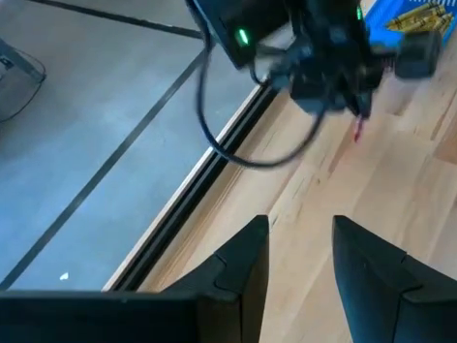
Sideways move to line up with the blue basket at pixel (377, 18), please. A rough figure will do. Don't use digits.
Answer:
One hundred thirty-six millimetres to the right.
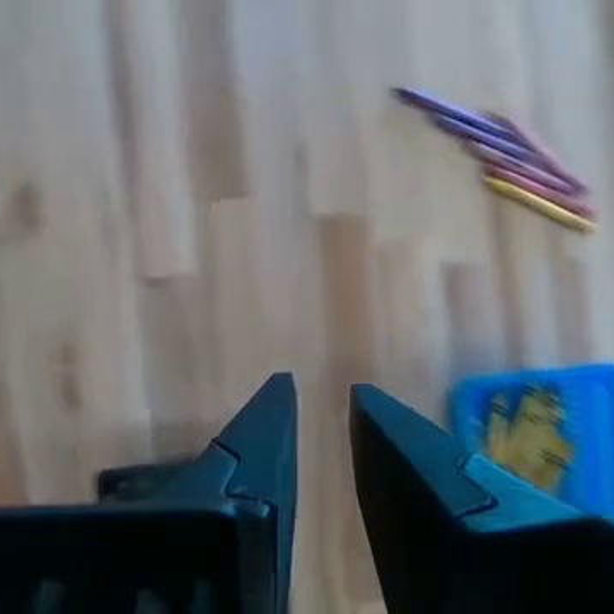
Sideways move to line up with the blue basket at pixel (594, 483), please. A rough figure will do. Don't use digits.
Answer:
Two hundred fourteen millimetres to the right.
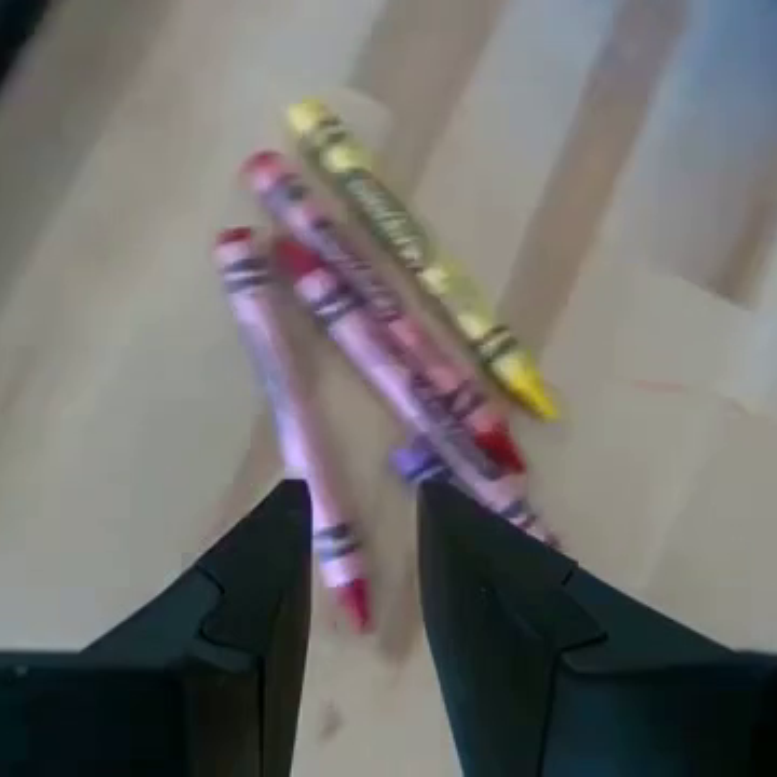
Sideways move to line up with the yellow crayon at pixel (333, 152), please. A rough figure will do. Don't use digits.
Answer:
Four millimetres to the left.
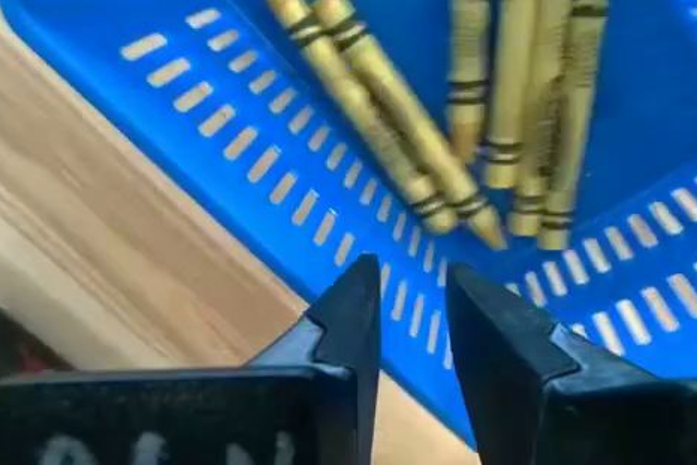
Sideways move to line up with the blue basket at pixel (696, 280), please. A rough figure will do. Don't use digits.
Answer:
Seventy-six millimetres to the right.
